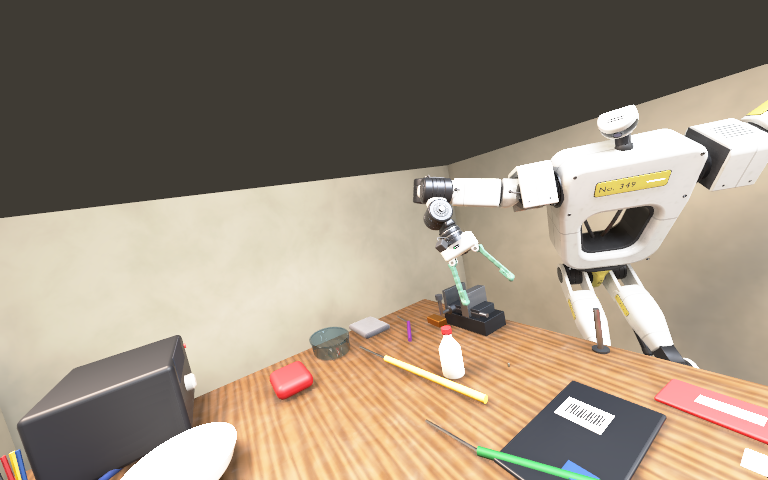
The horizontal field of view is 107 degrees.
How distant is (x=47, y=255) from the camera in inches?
52.65

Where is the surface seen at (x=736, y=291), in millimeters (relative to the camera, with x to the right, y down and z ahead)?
(1678, 245, 1370)

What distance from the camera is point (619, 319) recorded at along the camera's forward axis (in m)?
1.801

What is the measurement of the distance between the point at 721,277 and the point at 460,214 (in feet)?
5.401

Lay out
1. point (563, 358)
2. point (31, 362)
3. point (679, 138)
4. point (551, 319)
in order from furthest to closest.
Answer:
point (551, 319)
point (31, 362)
point (679, 138)
point (563, 358)

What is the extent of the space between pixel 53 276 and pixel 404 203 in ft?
6.853

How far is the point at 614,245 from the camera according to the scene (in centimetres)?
117.5

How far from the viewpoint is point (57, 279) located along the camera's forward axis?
135.4 centimetres

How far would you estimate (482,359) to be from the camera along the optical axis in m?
0.923

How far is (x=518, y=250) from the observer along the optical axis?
227.7 cm

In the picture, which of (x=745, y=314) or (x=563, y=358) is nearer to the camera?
(x=563, y=358)

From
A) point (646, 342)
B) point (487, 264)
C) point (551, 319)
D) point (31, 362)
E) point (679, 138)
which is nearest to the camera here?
point (679, 138)

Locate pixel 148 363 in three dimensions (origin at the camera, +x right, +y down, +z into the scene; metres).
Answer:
(-0.692, 0.363, 0.845)

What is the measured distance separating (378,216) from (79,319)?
5.852 ft

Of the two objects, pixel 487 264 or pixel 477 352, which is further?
pixel 487 264

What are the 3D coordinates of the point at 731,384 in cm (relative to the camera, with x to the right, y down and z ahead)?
(78.0, 32.4, 64.6)

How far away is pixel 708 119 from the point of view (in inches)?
52.16

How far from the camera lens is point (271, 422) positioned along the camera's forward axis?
0.818 m

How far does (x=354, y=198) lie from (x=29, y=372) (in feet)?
6.158

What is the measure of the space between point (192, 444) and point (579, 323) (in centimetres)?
139.8

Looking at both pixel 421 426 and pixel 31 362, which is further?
pixel 31 362

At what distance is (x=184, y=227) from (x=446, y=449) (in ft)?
5.530

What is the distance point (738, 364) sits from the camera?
4.649 feet
